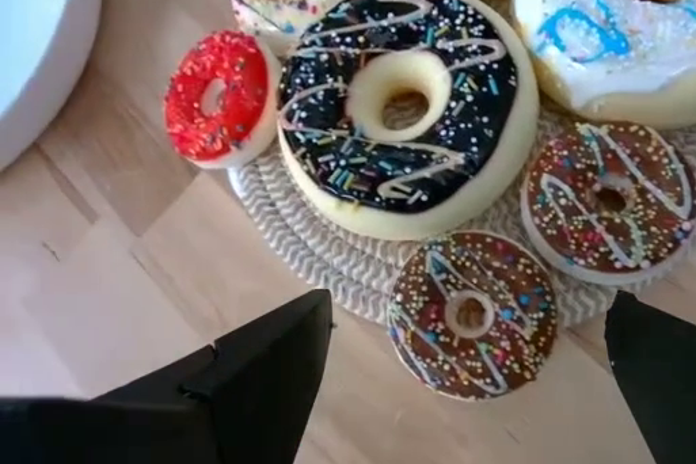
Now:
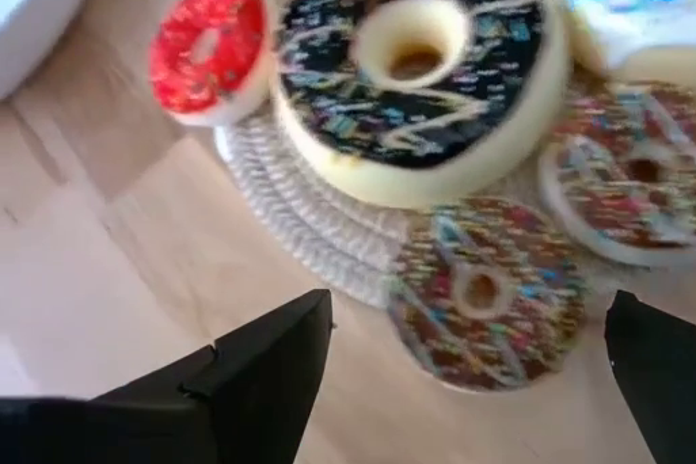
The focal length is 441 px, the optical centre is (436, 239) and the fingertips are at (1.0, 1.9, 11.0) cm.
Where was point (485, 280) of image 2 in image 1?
[470, 305]
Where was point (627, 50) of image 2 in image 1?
[588, 95]
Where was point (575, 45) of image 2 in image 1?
[544, 86]
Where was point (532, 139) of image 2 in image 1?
[508, 179]
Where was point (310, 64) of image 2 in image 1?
[309, 121]
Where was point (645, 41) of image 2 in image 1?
[602, 88]
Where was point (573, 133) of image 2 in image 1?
[542, 172]
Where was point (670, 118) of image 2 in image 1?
[625, 156]
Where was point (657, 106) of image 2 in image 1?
[613, 145]
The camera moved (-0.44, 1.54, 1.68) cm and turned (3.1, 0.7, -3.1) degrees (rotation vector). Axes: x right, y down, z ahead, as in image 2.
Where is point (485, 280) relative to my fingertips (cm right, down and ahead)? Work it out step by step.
Match in image 1: (470, 305)
Lens distortion: small
Without the rotation = (470, 305) rotated by (-3.1, -0.7, 3.1) degrees = (461, 331)
Parallax in y = 331 - 280 = 51 px
Pixels from centre = 331 - 239 = 92 px
Depth = (focal length * move down - pixels from centre * move ahead) / parallax = (441 * 1.54 - 92 * 1.68) / 51 = (679.14 - 154.56) / 51 = 524.58 / 51 = 10.3 cm
Right of the camera = (x - centre x) * depth / focal length = (485 - 436) * 10.3 / 441 = 1.1 cm
Down from the camera = (y - centre y) * depth / focal length = (280 - 239) * 10.3 / 441 = 1.0 cm
Offset = (right, down, depth) - fingertips = (1.1, 1.0, 10.3) - (1.0, 1.9, 11.0) = (0.1, -0.9, -0.7) cm
Is that point where the fingertips would close? maybe
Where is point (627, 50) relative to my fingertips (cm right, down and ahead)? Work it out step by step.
Match in image 1: (588, 95)
Lens distortion: small
Without the rotation = (588, 95) rotated by (-3.1, -0.7, 3.1) degrees = (586, 130)
Parallax in y = 130 - 50 = 80 px
Pixels from centre = 130 - 239 = -109 px
Depth = (focal length * move down - pixels from centre * move ahead) / parallax = (441 * 1.54 - (-109) * 1.68) / 80 = (679.14 - (-183.12)) / 80 = 862.26 / 80 = 10.8 cm
Right of the camera = (x - centre x) * depth / focal length = (627 - 436) * 10.8 / 441 = 4.7 cm
Down from the camera = (y - centre y) * depth / focal length = (50 - 239) * 10.8 / 441 = -4.6 cm
Offset = (right, down, depth) - fingertips = (4.7, -4.6, 10.8) - (1.0, 1.9, 11.0) = (3.7, -6.5, -0.2) cm
Is that point where the fingertips would close? no
